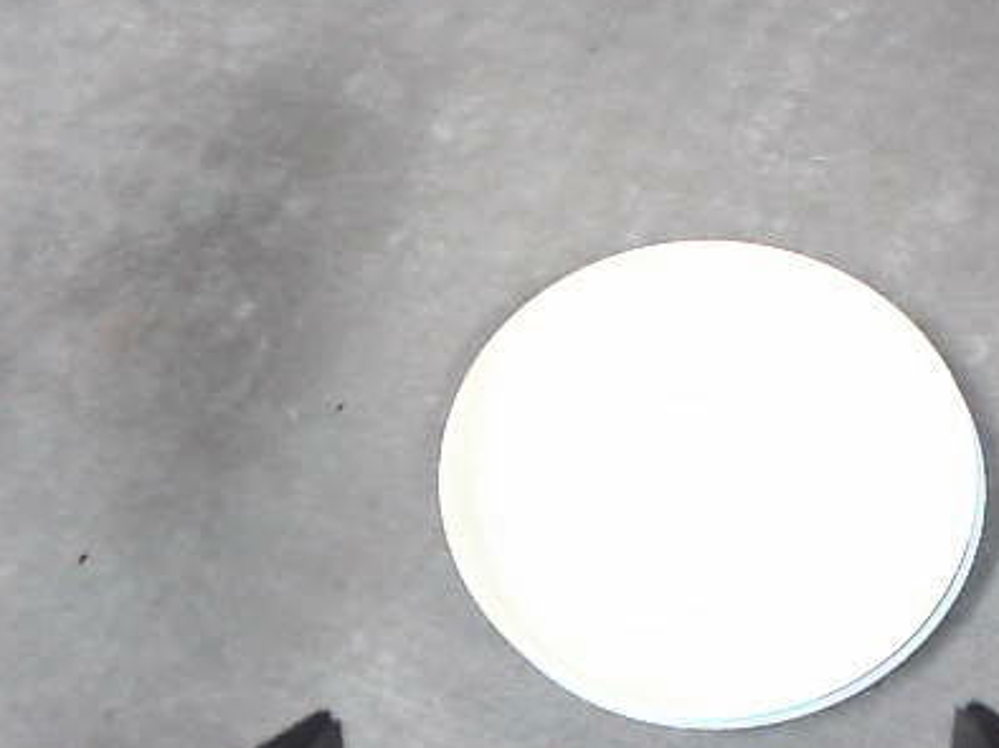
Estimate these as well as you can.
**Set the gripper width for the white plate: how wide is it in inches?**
8.0 inches

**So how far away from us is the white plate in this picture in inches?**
18.2 inches

